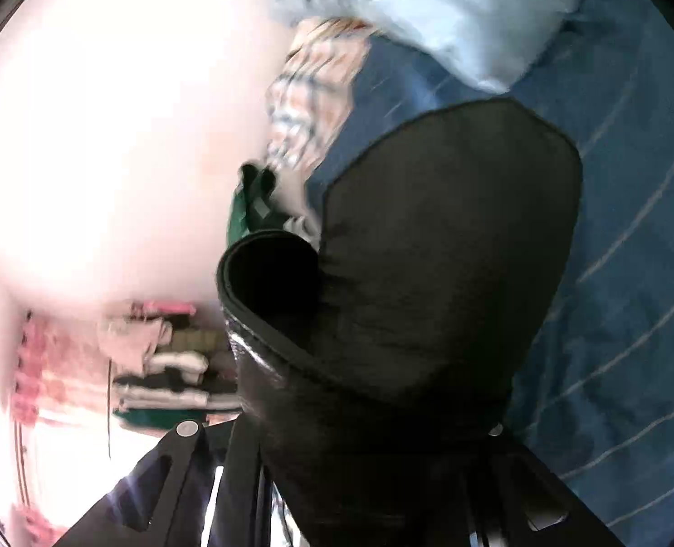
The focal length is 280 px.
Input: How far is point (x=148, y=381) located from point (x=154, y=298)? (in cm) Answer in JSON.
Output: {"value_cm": 63}
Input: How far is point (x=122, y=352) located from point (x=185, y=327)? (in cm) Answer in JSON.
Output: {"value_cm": 57}
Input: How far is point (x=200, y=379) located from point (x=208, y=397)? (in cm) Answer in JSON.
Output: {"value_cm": 15}
